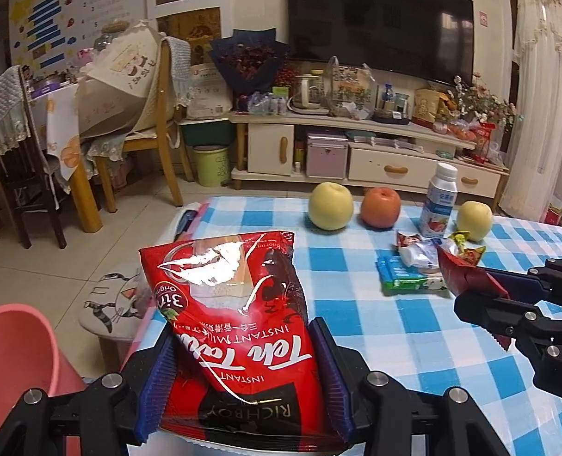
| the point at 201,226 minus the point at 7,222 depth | -0.886 m |
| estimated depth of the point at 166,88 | 1.154 m |
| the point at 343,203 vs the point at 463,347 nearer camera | the point at 463,347 |
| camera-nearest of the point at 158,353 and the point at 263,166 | the point at 158,353 |
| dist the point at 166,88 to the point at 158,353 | 1.374 m |
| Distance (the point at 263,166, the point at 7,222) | 1.921 m |
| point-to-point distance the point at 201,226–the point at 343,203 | 0.244 m |
